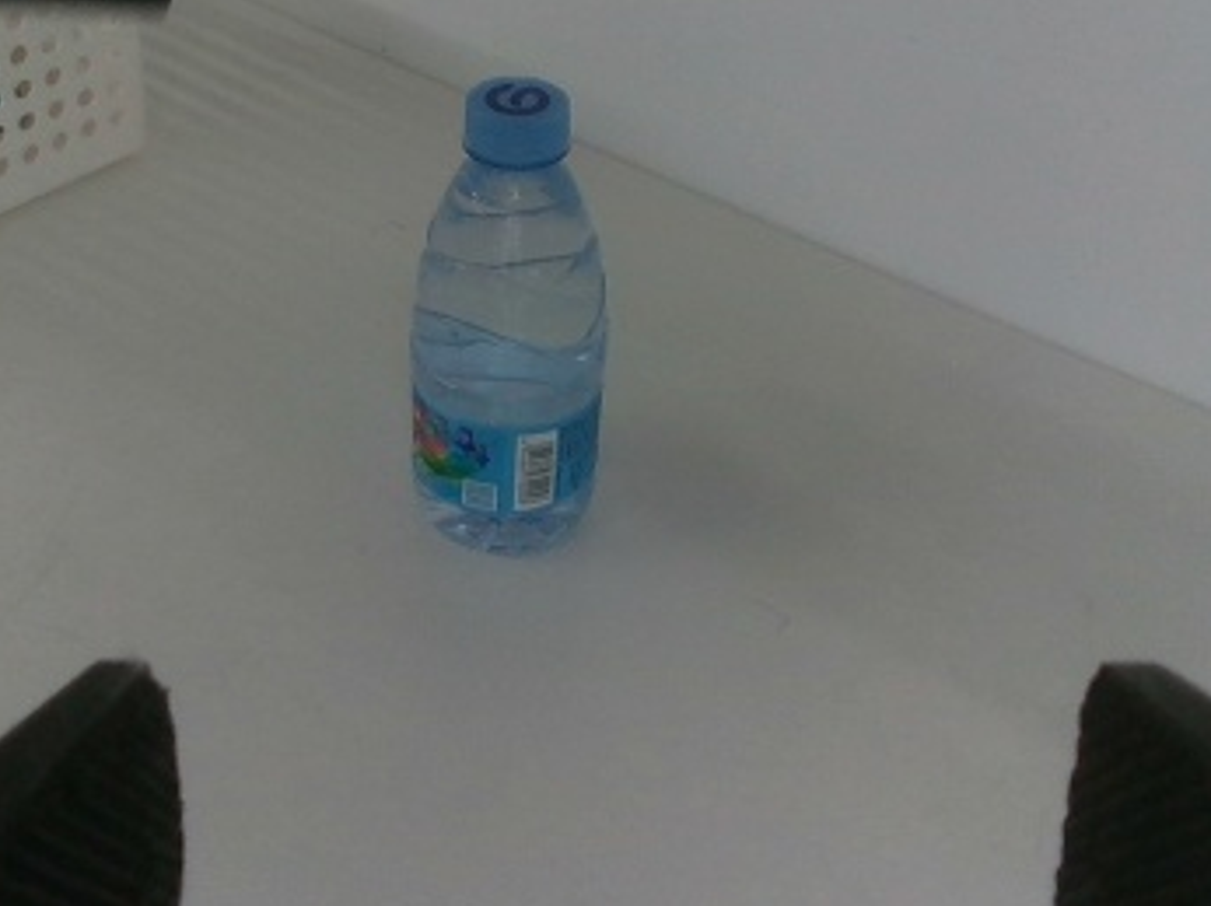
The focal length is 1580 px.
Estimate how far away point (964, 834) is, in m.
0.456
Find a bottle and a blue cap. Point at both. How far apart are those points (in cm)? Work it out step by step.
Bottle: pixel (505, 323), depth ≈ 48.6 cm
Blue cap: pixel (516, 106), depth ≈ 47.3 cm
Offset in the image plane ≈ 6.5 cm
Depth offset = 48.6 − 47.3 = 1.3 cm
Total distance = √(offset in the image plane² + depth offset²) = √(6.5² + 1.3²) = 6.6 cm
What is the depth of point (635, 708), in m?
0.490
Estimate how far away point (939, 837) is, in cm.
45.5
